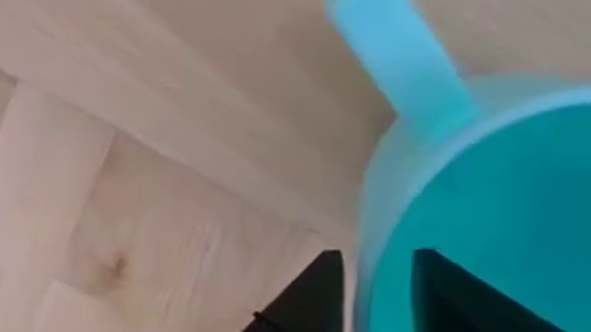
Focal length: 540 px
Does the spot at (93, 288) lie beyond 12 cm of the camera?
Yep

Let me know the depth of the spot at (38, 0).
18.0 cm

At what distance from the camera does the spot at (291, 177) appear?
18.4 cm

